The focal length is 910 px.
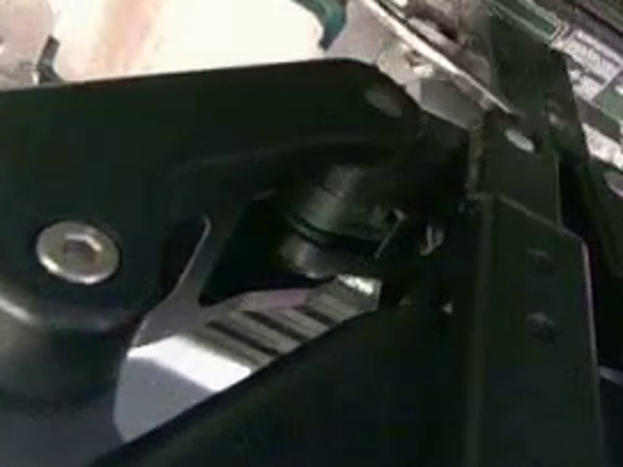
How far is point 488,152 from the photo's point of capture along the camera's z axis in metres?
0.11

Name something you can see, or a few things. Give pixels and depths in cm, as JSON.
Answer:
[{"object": "cpu", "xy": [168, 3], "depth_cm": 15.7}]

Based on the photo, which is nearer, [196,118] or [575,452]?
[575,452]

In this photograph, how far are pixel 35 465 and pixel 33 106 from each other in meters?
0.03

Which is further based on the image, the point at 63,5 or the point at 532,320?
the point at 63,5

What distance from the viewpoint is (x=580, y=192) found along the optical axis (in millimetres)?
118

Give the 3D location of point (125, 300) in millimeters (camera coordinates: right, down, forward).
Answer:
(-14, 5, 73)

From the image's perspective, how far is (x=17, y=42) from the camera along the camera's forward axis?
0.17m

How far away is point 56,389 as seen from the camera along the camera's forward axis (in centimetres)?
7.5

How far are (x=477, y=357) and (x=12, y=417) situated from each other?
0.04 metres

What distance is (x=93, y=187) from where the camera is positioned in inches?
3.19

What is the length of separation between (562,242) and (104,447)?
0.160ft

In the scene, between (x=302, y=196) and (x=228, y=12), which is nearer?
(x=302, y=196)

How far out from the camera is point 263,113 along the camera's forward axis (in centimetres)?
9.9

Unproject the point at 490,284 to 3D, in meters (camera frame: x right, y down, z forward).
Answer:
(0.017, 0.005, 0.084)

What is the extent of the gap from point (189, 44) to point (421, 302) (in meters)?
0.09

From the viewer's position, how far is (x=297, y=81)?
0.11 metres

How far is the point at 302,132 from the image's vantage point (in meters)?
0.10
